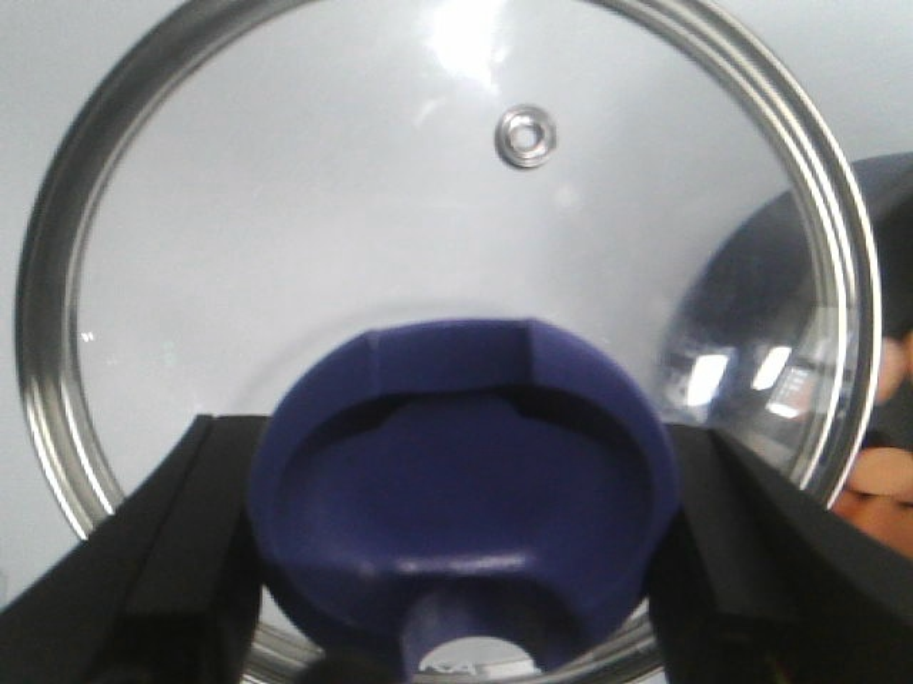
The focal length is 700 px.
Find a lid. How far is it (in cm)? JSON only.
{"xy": [277, 191], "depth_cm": 27.4}
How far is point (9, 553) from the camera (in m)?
0.282
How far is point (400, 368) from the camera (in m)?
0.079
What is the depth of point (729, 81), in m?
0.170
